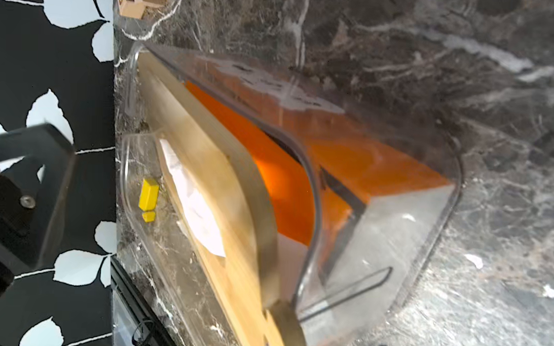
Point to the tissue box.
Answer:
(412, 235)

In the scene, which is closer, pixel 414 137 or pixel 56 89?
pixel 414 137

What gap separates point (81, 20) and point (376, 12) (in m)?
0.59

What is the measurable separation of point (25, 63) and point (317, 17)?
0.56 m

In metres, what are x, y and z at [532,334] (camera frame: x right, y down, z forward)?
(0.109, 0.065, 0.160)

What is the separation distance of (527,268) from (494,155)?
4.7 cm

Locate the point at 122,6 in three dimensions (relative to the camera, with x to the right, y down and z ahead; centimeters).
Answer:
(-21.2, -21.2, 44.4)

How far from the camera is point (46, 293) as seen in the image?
0.63m

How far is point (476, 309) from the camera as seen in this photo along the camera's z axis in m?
0.18

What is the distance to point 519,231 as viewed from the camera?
160mm

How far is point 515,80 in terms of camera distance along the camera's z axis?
0.16 m

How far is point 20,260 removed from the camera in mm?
157

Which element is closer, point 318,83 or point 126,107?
point 318,83

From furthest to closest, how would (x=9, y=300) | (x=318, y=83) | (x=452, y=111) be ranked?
(x=9, y=300), (x=318, y=83), (x=452, y=111)

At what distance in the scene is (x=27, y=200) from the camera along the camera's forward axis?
0.16 m

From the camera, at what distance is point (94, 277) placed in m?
0.69

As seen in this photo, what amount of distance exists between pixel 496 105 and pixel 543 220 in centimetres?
4.9

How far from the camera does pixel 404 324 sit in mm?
205
